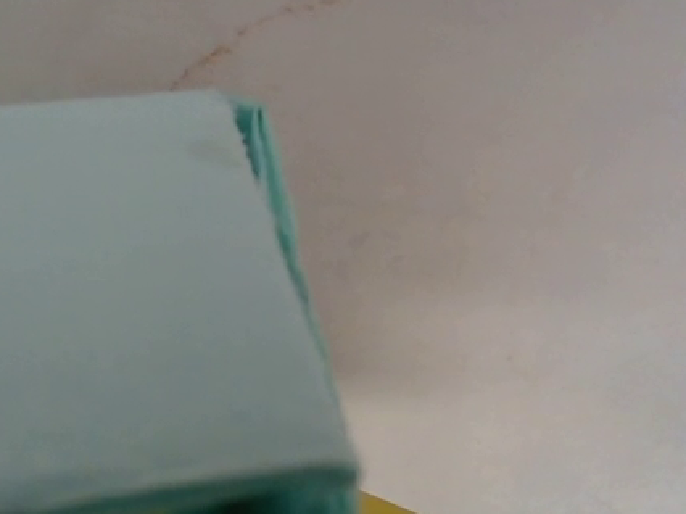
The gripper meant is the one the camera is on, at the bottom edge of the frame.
> Alignment to the paper box at (16, 321), two components please: lateral and vertical.
A) left: 2.6 centimetres; up: 3.8 centimetres
B) left: 2.6 centimetres; down: 3.8 centimetres
C) right: 2.6 centimetres; up: 3.8 centimetres
D) right: 2.6 centimetres; down: 3.8 centimetres
A)
